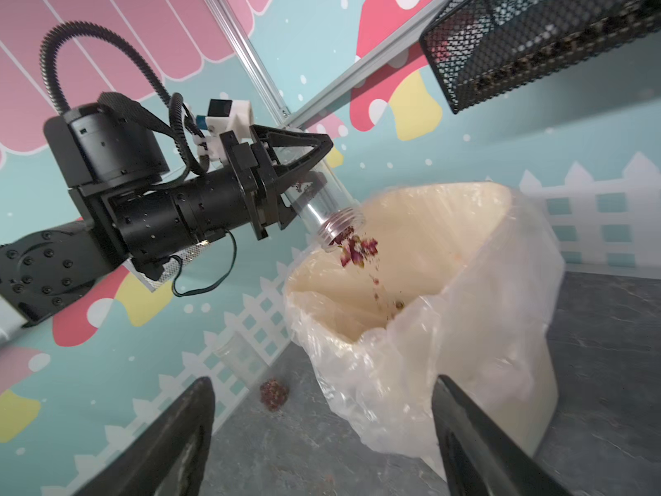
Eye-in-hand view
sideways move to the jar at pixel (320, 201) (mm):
left by 6
